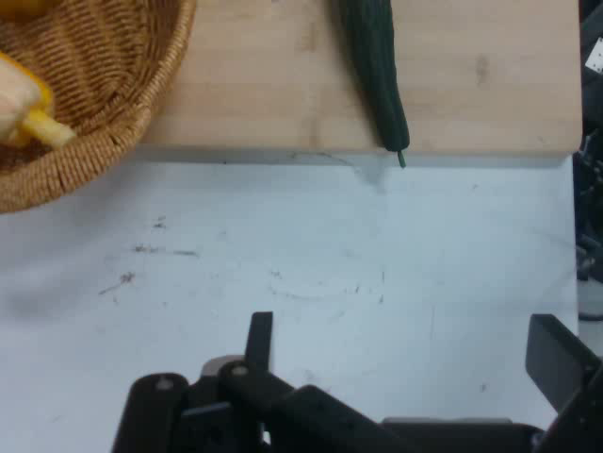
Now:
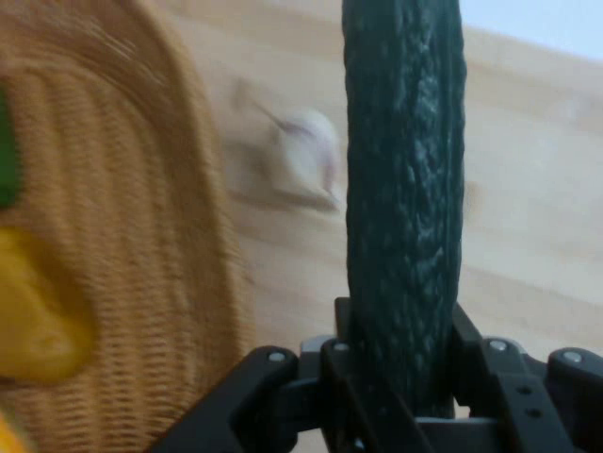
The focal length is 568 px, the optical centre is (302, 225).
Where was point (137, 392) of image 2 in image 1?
[103, 24]
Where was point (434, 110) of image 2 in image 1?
out of view
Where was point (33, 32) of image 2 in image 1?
out of view
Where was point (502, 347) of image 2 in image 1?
out of view
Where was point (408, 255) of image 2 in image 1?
out of view
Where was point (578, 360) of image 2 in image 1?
out of view
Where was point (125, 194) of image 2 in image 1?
out of view
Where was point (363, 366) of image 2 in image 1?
out of view
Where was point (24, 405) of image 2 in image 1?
[14, 59]
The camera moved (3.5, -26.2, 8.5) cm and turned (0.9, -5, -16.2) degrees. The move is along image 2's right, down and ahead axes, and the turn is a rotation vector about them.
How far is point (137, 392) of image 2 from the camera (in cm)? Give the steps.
In image 1: (103, 24)
Lens distortion: small
Corrected for the turn = (103, 24) rotated by (-0.9, 5, 16.2) degrees = (218, -1)
Disparity in y = -1 − 392 = -393 px
Pixels from centre = -1 − 225 = -226 px
Depth = (focal length × move down − pixels from centre × move ahead) / disparity = (568 × (-26.2) − (-226) × 8.5) / (-393) = (-14881.6 − (-1921)) / (-393) = -12960.6 / (-393) = 33.0 cm
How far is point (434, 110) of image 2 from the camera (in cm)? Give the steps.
In image 1: out of view, so can't triangulate
Depth by eye ≈ 13.5 cm
